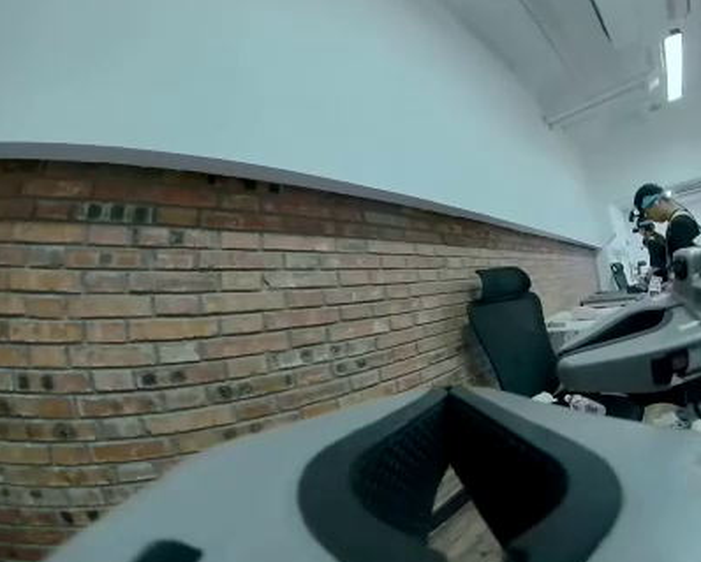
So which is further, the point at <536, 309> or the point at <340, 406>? The point at <536, 309>, it's more distant.
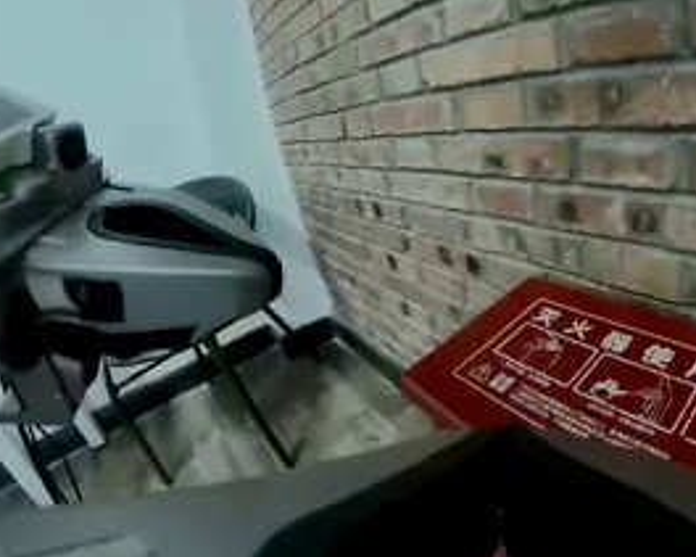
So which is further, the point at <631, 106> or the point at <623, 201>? The point at <623, 201>, it's more distant.
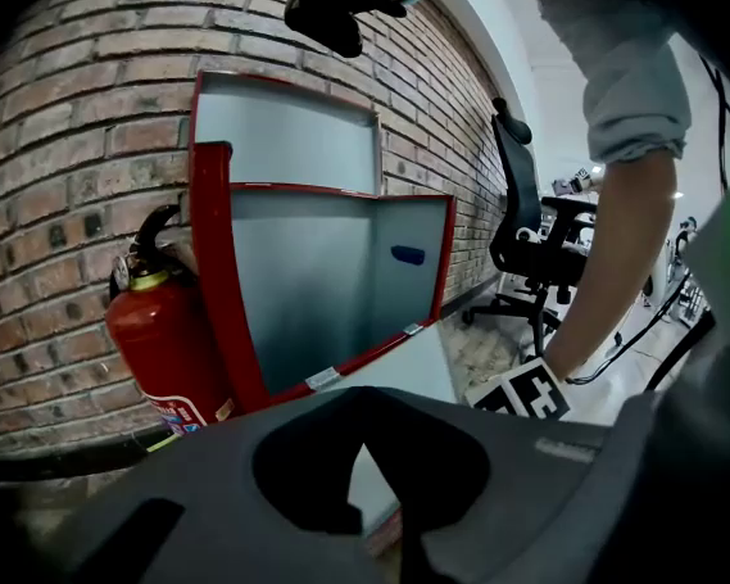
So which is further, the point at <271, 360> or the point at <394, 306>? The point at <394, 306>, it's more distant.
